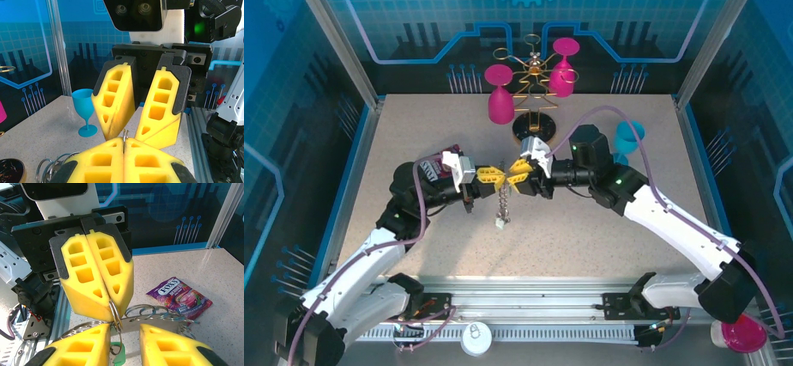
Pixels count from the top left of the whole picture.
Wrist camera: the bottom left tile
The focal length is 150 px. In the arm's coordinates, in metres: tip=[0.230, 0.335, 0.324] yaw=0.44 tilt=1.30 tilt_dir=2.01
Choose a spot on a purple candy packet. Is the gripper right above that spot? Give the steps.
Purple candy packet: pixel (178, 296)
Going straight down, the gripper lands at: (124, 331)
Offset right in the image ≈ 0.176 m
Offset up in the image ≈ 0.264 m
Image right, in the arm's axes = (cos(yaw), sin(yaw)) = (cos(0.44), sin(0.44)) = (0.905, 0.426)
Image up, in the arm's axes = (-sin(yaw), cos(yaw)) = (-0.426, 0.905)
Move = offset right * image right + offset up * image up = 0.176 * (0.905, 0.426) + 0.264 * (-0.426, 0.905) = (0.047, 0.314) m
Goal = tip + move = (0.230, 0.335) + (0.047, 0.314) = (0.277, 0.649) m
Distance to move = sqrt(0.047^2 + 0.314^2) = 0.317 m
Lined up (within 0.02 m)? 0.317 >= 0.02, so no
